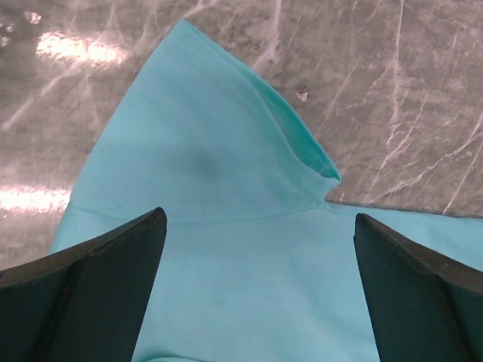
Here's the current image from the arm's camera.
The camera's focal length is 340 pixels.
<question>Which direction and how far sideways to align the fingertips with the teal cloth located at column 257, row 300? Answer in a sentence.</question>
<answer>Laterally, the teal cloth lies away from the gripper tips by 7 millimeters left.</answer>
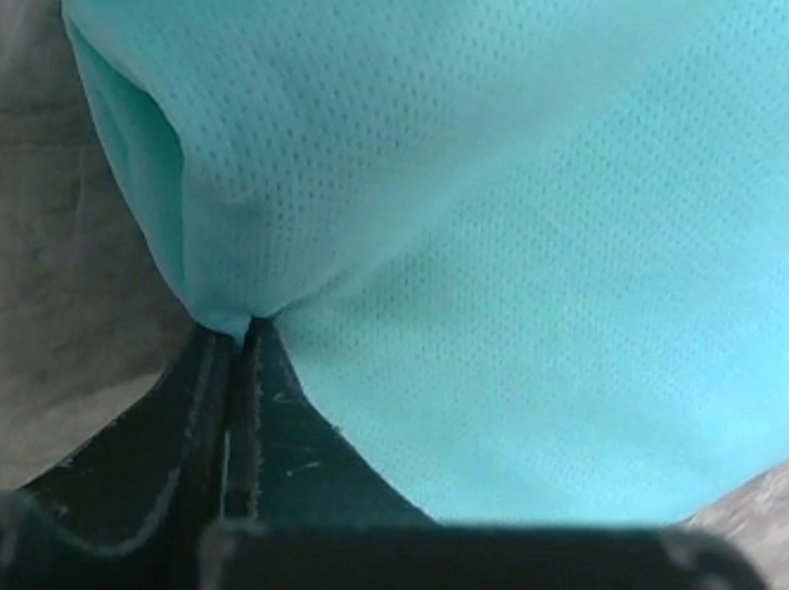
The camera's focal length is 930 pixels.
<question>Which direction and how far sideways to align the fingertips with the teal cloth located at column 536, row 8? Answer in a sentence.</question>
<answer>Laterally, the teal cloth lies away from the gripper tips by 36 millimeters right.</answer>
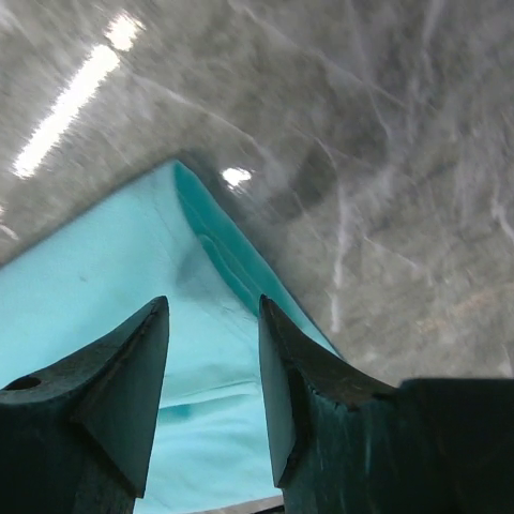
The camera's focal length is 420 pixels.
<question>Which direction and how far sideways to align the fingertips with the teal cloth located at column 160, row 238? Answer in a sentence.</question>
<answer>Laterally, the teal cloth lies away from the gripper tips by 22 millimeters left.</answer>
